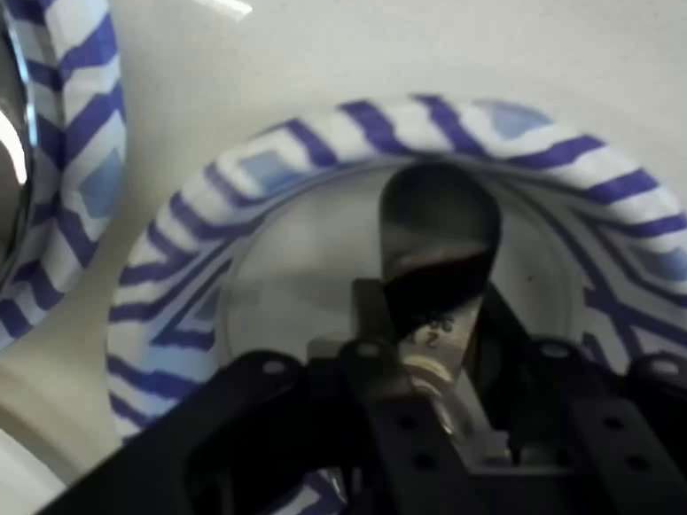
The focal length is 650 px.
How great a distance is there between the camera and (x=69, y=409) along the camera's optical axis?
206mm

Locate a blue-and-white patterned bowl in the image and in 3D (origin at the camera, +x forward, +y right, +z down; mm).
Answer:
(342, 148), at (131, 0, -22)

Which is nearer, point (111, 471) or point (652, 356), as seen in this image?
point (111, 471)

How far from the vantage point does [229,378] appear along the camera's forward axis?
0.12 m

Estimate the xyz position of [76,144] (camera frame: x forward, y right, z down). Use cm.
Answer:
(13.1, -5.5, -2.3)

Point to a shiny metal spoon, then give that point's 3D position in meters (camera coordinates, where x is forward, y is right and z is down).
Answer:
(442, 219), at (0.148, 0.022, -0.009)

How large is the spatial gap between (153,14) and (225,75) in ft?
0.07

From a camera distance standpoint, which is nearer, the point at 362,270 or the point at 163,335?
the point at 163,335

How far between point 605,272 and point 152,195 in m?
0.12

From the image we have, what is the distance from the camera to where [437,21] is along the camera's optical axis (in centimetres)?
15.5

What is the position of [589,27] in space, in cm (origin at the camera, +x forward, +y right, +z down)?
(15.6, 5.7, -5.4)

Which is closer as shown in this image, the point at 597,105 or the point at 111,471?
the point at 111,471

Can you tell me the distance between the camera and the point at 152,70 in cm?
15.9

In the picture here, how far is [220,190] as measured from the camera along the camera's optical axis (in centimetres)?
13.5

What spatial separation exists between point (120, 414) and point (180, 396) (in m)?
0.01

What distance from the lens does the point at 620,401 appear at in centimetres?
10.6

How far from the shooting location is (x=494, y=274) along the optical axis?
18.5cm

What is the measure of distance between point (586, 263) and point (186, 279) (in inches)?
4.08

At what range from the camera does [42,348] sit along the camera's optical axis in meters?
0.20
